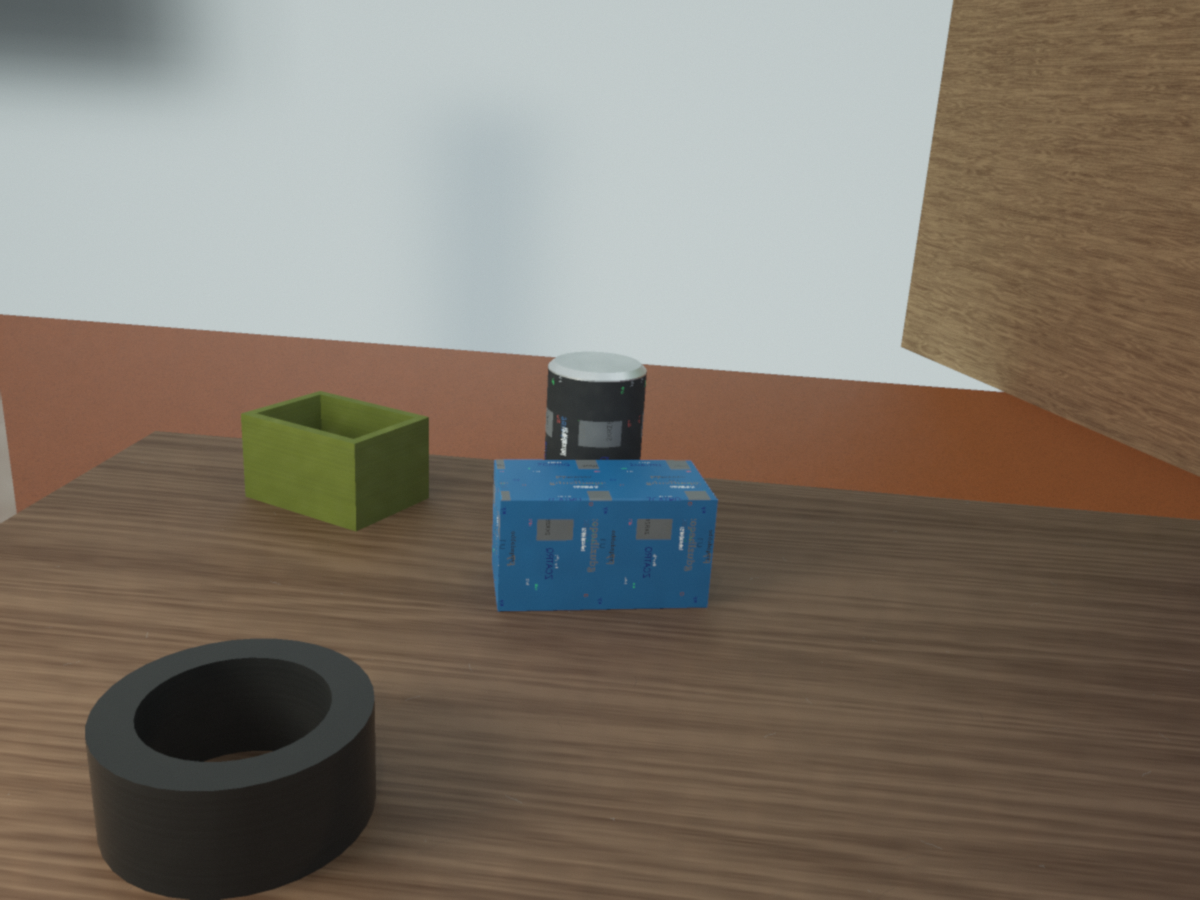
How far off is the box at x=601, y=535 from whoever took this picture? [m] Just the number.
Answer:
0.607
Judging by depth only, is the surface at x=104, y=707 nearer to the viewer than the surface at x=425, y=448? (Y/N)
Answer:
Y
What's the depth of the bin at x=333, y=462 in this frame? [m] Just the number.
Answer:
0.706
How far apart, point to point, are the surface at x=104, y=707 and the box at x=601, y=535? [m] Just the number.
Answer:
0.280
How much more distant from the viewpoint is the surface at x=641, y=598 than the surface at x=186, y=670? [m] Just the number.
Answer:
0.178
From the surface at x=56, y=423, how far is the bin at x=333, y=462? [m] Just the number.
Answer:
3.583
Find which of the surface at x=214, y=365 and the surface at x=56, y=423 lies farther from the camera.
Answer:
surface at x=214, y=365
